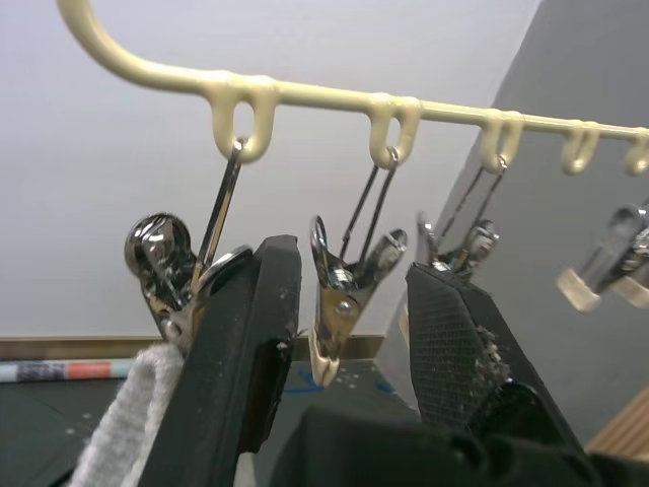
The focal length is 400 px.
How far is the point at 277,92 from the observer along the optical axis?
98mm

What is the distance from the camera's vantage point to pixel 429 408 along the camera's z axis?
0.254 feet

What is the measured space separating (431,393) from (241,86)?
78 millimetres

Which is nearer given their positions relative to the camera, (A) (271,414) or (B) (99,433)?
(A) (271,414)

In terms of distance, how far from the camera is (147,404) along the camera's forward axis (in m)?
0.096

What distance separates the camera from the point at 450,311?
8.0 cm

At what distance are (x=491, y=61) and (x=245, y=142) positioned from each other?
37.20 inches

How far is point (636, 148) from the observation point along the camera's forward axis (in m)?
0.197

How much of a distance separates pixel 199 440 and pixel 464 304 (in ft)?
0.172

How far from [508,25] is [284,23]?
0.494 m

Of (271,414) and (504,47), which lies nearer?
(271,414)

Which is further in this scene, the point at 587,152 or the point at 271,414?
the point at 587,152

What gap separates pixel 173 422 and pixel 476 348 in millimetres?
50

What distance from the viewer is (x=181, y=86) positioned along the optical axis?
0.326ft

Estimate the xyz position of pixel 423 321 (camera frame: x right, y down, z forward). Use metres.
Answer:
(0.022, 0.017, 0.088)

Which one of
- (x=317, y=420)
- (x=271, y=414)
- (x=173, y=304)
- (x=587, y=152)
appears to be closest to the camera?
(x=317, y=420)

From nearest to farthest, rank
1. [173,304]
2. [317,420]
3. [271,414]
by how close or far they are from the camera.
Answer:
[317,420], [271,414], [173,304]

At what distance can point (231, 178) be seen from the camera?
12.4 centimetres

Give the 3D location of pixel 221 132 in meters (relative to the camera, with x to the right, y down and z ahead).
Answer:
(-0.025, -0.027, 0.096)

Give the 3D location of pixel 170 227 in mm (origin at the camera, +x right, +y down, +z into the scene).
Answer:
(-40, -4, 103)

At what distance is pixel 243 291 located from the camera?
0.074 metres

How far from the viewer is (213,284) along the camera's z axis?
0.082 metres
